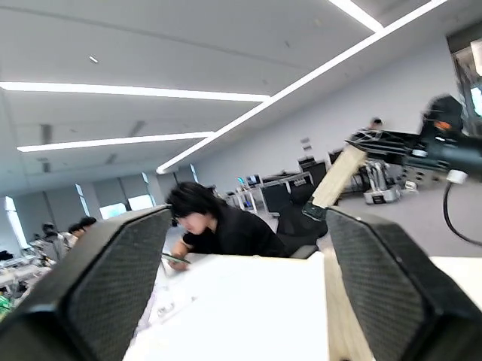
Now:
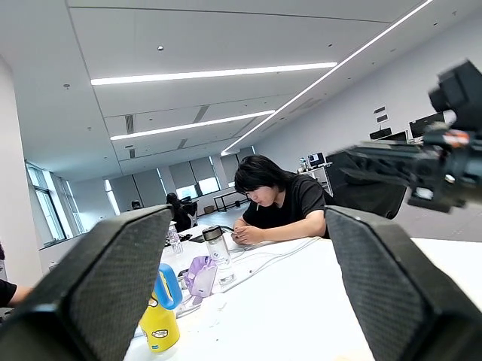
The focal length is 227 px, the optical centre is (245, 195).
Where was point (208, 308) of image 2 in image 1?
[146, 344]
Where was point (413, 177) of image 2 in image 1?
moved
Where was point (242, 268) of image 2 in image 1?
[183, 295]
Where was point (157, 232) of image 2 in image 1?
on the gripper
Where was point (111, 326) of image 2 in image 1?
on the gripper
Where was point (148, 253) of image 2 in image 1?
on the gripper
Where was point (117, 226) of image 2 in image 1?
on the gripper
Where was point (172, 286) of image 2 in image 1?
hidden
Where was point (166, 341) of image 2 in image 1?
out of view
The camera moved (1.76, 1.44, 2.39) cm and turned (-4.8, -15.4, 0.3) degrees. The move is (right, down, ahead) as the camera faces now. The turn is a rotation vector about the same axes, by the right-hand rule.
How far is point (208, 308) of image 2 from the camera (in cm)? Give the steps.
Same point in image 1: (146, 344)
Lens distortion: small
Corrected for the turn = (146, 344) rotated by (4.8, 15.4, -0.3) degrees = (216, 309)
Disparity in x = 216 - 208 = 8 px, too small to triangulate
Depth by eye ≈ 60.3 cm
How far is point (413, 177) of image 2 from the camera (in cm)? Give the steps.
Same point in image 1: it moved, so can't triangulate
Depth by eye ≈ 18.2 cm
